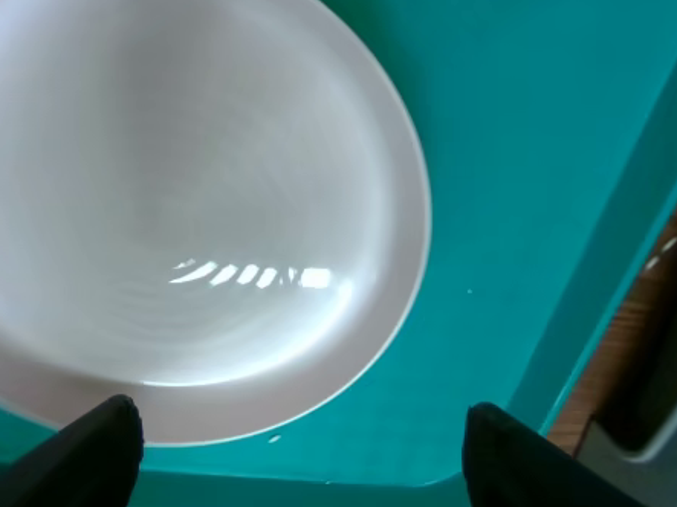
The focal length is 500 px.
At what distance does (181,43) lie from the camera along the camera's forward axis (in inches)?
5.79

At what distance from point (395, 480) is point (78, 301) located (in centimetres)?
18.2

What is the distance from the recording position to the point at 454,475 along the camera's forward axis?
0.873 ft

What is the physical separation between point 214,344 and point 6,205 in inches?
3.66

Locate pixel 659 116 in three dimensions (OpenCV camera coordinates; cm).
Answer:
(10.8, -4.6, 17.4)

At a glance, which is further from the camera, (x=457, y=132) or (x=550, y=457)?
(x=457, y=132)

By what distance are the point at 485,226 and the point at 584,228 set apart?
0.039m

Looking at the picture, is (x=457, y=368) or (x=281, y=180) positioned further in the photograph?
(x=457, y=368)

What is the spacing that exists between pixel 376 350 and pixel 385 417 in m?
0.056

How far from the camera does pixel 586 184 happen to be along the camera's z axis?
187 millimetres

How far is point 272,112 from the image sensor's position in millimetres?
161

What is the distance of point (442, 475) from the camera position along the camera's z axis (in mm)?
266

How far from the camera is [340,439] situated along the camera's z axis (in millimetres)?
244

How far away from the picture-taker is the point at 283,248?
0.186 meters

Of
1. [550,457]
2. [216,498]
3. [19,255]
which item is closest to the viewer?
[550,457]

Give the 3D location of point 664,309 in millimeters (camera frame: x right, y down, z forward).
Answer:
(141, 24, 225)

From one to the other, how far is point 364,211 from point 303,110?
0.042m

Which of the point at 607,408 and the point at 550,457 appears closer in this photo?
the point at 550,457

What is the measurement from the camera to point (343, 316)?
0.201 metres

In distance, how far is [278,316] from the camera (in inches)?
7.89

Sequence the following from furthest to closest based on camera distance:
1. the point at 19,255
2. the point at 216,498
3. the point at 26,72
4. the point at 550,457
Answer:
the point at 216,498 > the point at 19,255 > the point at 26,72 > the point at 550,457

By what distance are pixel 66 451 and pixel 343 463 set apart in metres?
0.206

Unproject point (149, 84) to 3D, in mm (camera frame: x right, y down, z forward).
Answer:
(-60, -53, 152)
